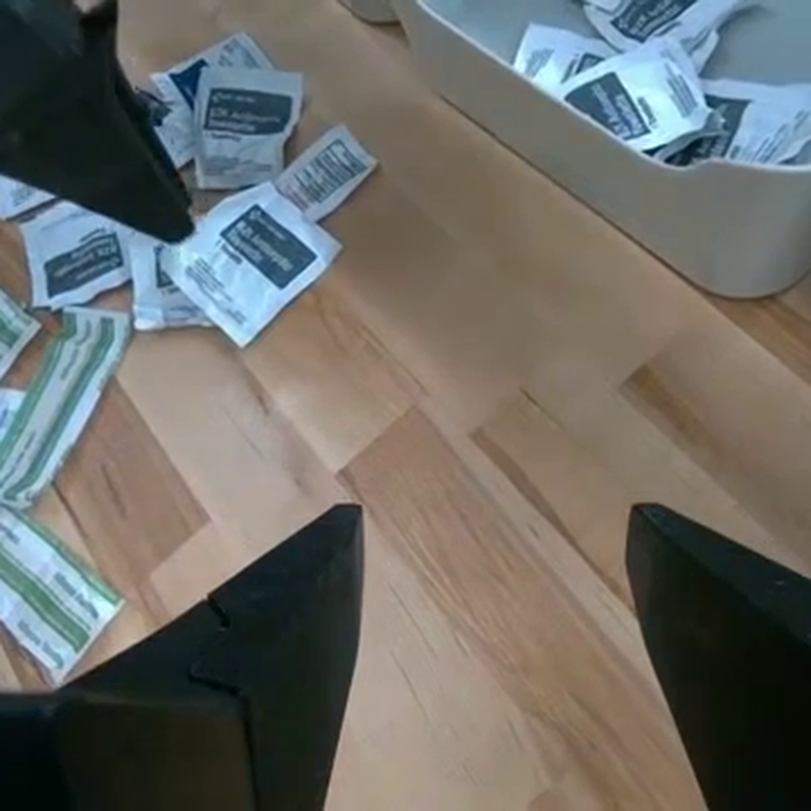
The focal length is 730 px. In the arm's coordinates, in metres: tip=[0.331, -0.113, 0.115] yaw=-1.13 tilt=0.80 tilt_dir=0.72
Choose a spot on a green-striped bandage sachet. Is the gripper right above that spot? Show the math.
Green-striped bandage sachet: pixel (86, 348)
Where the gripper would land: (584, 621)
Gap right in the picture ≈ -0.191 m
Gap up in the picture ≈ 0.111 m
Picture right, in the arm's axes = (cos(yaw), sin(yaw)) = (cos(-1.13), sin(-1.13)) = (0.427, -0.904)
Picture up, in the arm's axes = (-sin(yaw), cos(yaw)) = (0.904, 0.427)
Move = gap right × picture right + gap up × picture up = -0.191 × (0.427, -0.904) + 0.111 × (0.904, 0.427) = (0.019, 0.220) m
Goal = tip + move = (0.331, -0.113) + (0.019, 0.220) = (0.350, 0.107) m
Length of the move = √(0.019² + 0.220²) = 0.221 m
Lined up (within 0.02 m)? 0.221 ≥ 0.02, so no
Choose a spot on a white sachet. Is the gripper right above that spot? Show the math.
White sachet: pixel (251, 100)
Where the gripper would land: (584, 621)
Gap right in the picture ≈ -0.124 m
Gap up in the picture ≈ 0.220 m
Picture right, in the arm's axes = (cos(yaw), sin(yaw)) = (cos(-1.13), sin(-1.13)) = (0.427, -0.904)
Picture up, in the arm's axes = (-sin(yaw), cos(yaw)) = (0.904, 0.427)
Move = gap right × picture right + gap up × picture up = -0.124 × (0.427, -0.904) + 0.220 × (0.904, 0.427) = (0.146, 0.206) m
Goal = tip + move = (0.331, -0.113) + (0.146, 0.206) = (0.477, 0.093) m
Length of the move = √(0.146² + 0.206²) = 0.252 m
Lined up (within 0.02 m)? 0.252 ≥ 0.02, so no
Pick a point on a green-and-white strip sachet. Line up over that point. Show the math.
Green-and-white strip sachet: pixel (41, 589)
Where the gripper would land: (584, 621)
Gap right in the picture ≈ -0.193 m
Gap up in the picture ≈ 0.015 m
Picture right, in the arm's axes = (cos(yaw), sin(yaw)) = (cos(-1.13), sin(-1.13)) = (0.427, -0.904)
Picture up, in the arm's axes = (-sin(yaw), cos(yaw)) = (0.904, 0.427)
Move = gap right × picture right + gap up × picture up = -0.193 × (0.427, -0.904) + 0.015 × (0.904, 0.427) = (-0.069, 0.181) m
Goal = tip + move = (0.331, -0.113) + (-0.069, 0.181) = (0.262, 0.068) m
Length of the move = √((-0.069)² + 0.181²) = 0.194 m
Lined up before the move (within 0.02 m)? 0.194 ≥ 0.02, so no
